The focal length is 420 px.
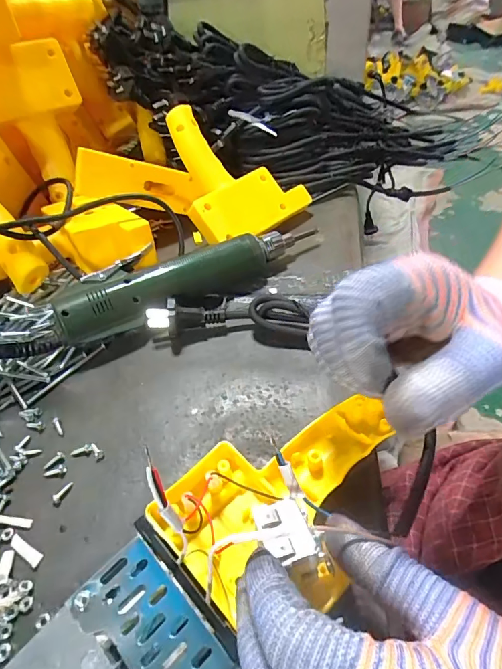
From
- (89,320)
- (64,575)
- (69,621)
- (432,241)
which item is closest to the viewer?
(69,621)

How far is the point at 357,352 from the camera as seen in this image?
0.172 m

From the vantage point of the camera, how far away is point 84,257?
1.242 ft

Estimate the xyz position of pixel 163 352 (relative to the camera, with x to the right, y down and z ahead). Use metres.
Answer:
(-0.072, 0.015, 0.344)

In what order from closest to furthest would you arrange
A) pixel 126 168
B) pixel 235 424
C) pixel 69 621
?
pixel 69 621
pixel 235 424
pixel 126 168

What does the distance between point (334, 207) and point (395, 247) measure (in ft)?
4.283

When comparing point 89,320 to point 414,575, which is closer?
point 414,575

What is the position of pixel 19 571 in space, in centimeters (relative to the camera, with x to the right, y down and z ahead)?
(-12.9, 13.2, 23.3)

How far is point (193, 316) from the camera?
0.338 m

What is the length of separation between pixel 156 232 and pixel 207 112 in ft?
0.499

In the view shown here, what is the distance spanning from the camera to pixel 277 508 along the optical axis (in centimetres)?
19.7

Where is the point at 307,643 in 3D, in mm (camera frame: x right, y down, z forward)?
(18, 100, 135)

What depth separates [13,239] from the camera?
34.1 centimetres

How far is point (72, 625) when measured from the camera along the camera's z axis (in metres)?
0.193

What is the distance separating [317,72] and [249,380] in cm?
52.0

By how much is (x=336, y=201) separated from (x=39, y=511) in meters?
0.416

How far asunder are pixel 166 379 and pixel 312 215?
0.258 metres

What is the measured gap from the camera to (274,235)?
397 millimetres

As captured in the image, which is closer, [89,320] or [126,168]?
[89,320]

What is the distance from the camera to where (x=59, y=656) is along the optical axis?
186 mm

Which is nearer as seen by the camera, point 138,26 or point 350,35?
point 138,26

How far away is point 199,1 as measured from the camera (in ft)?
1.853

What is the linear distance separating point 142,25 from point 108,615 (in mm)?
539
